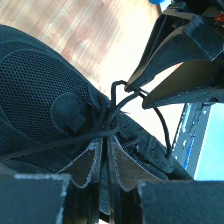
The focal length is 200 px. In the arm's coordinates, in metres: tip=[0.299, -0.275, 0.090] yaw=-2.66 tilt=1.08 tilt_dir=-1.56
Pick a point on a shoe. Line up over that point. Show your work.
Shoe: pixel (26, 93)
Where the gripper would land: (53, 130)
Gap right in the image ≈ -0.053 m
Gap up in the image ≈ 0.029 m
Image right, in the arm's axes = (cos(yaw), sin(yaw)) = (cos(-2.66), sin(-2.66)) = (-0.886, -0.463)
Image up, in the arm's axes = (-sin(yaw), cos(yaw)) = (0.463, -0.886)
Move = gap right × image right + gap up × image up = -0.053 × (-0.886, -0.463) + 0.029 × (0.463, -0.886) = (0.060, -0.001) m
Target = tip + move = (0.299, -0.275) + (0.060, -0.001) = (0.359, -0.276) m
Length of the move = √(0.060² + (-0.001)²) = 0.060 m
Lined up already (within 0.02 m)? 0.060 ≥ 0.02, so no
